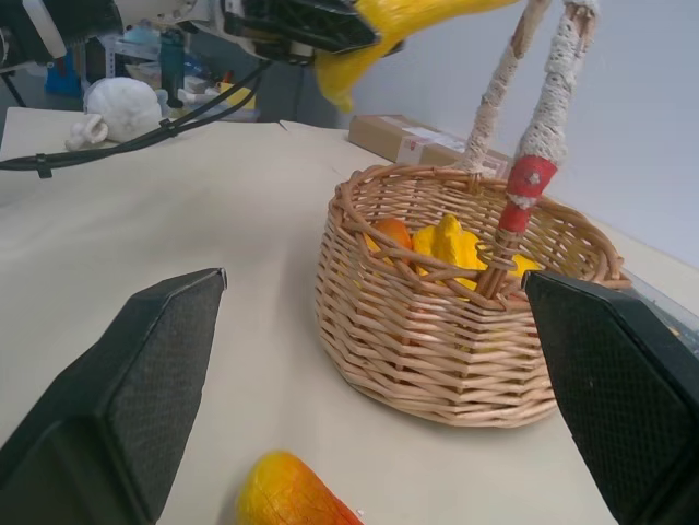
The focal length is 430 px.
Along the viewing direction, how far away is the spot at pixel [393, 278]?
219 millimeters
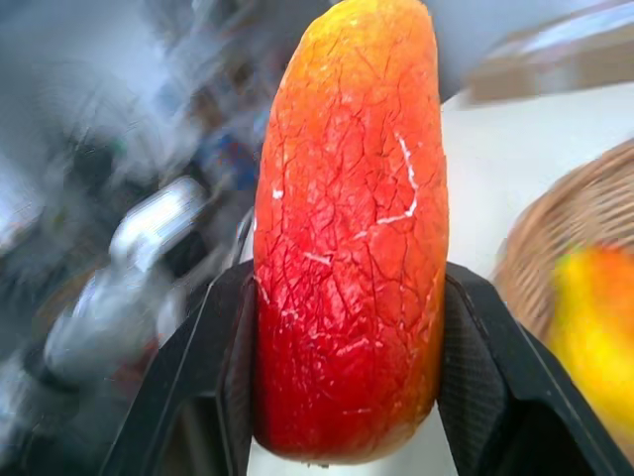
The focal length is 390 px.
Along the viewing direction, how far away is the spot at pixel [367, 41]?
81 millimeters
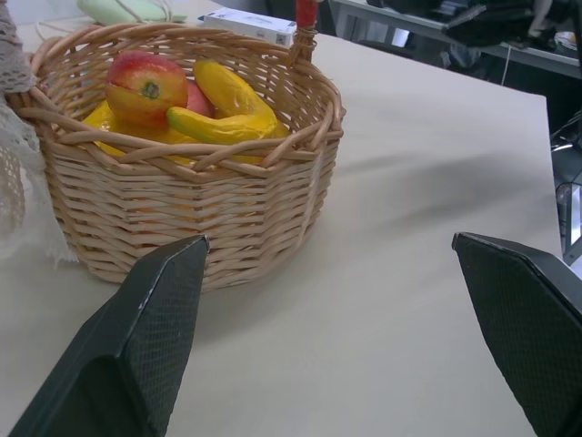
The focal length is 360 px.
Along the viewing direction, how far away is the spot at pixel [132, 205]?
170 millimeters
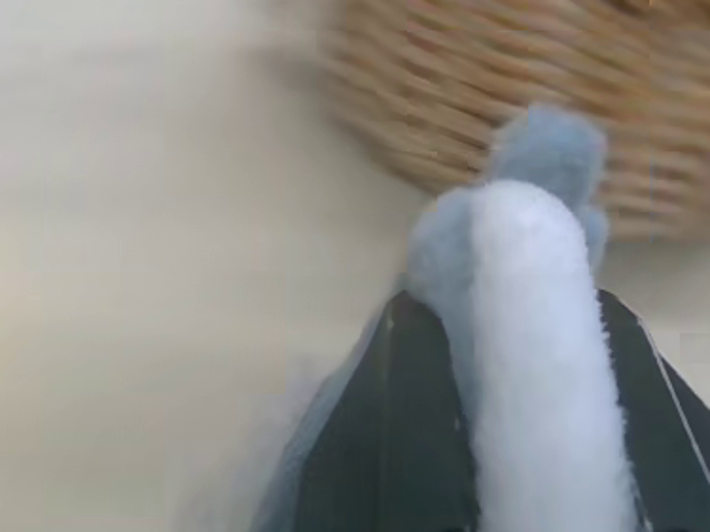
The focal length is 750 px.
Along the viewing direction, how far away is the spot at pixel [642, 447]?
61 millimeters
